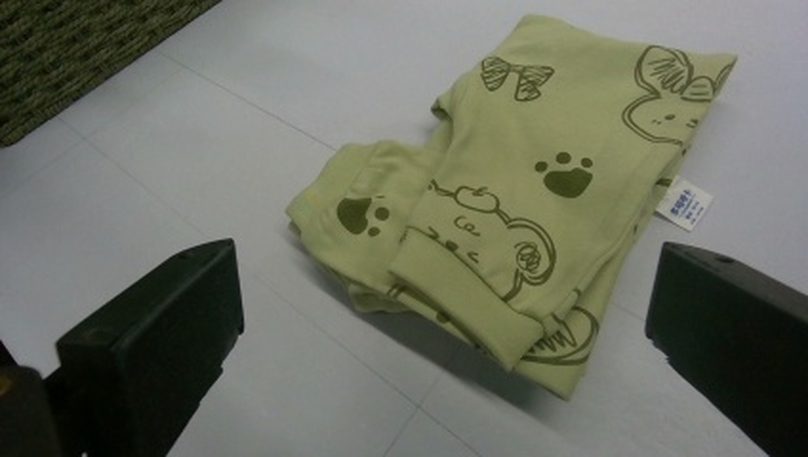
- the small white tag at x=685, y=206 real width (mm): 20
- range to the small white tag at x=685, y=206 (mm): 217
